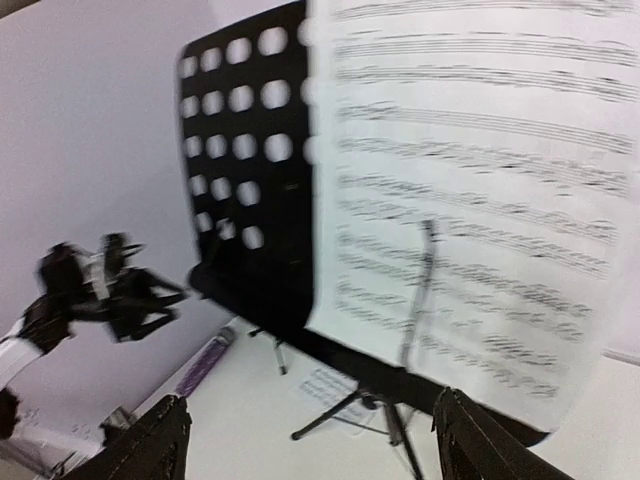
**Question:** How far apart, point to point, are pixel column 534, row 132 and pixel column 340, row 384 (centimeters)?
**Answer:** They're about 69.9 centimeters apart.

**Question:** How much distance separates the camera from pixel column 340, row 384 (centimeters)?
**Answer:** 72.6 centimeters, roughly.

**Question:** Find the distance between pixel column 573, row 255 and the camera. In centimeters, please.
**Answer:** 14.1 centimeters from the camera.

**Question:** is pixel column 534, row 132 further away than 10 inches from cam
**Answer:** no

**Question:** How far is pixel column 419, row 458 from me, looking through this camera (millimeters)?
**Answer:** It's roughly 539 millimeters from the lens.

